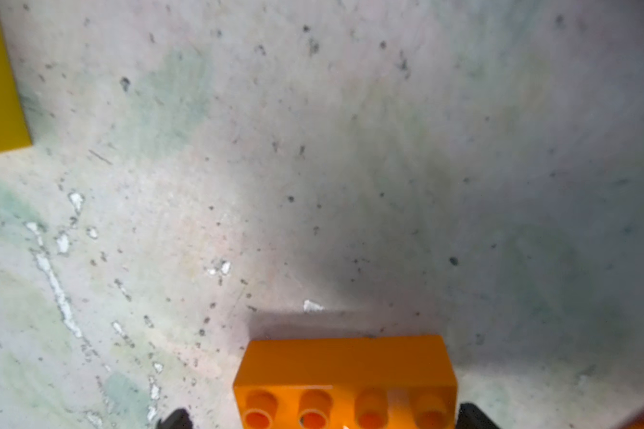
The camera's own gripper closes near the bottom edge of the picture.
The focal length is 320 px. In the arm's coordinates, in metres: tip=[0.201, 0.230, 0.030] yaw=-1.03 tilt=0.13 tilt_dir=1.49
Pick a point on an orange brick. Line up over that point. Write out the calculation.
Orange brick: at (346, 403)
Where the gripper would land: (317, 418)
Offset right in the picture: about 0.008 m
Offset up in the picture: about 0.006 m
Picture right, in the arm's axes = (cos(yaw), sin(yaw)) = (cos(-1.03), sin(-1.03)) = (0.515, -0.857)
Picture up, in the arm's axes = (-sin(yaw), cos(yaw)) = (0.857, 0.515)
Move = offset right * picture right + offset up * picture up = 0.008 * (0.515, -0.857) + 0.006 * (0.857, 0.515) = (0.009, -0.004) m
Goal = tip + move = (0.201, 0.230) + (0.009, -0.004) = (0.210, 0.226) m
Length of the move = sqrt(0.009^2 + (-0.004)^2) = 0.010 m
Lined up before moving (within 0.02 m)? 0.010 < 0.02, so yes
